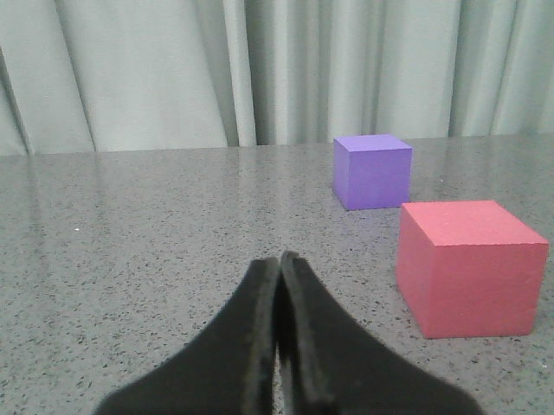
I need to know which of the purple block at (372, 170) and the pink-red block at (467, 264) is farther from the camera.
purple block

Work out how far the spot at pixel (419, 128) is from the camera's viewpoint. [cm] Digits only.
67.9

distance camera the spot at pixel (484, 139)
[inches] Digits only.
26.0

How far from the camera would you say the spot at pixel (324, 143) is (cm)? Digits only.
66.2

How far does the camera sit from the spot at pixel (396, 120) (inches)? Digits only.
26.9

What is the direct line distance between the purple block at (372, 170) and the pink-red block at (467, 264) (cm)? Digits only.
18.5

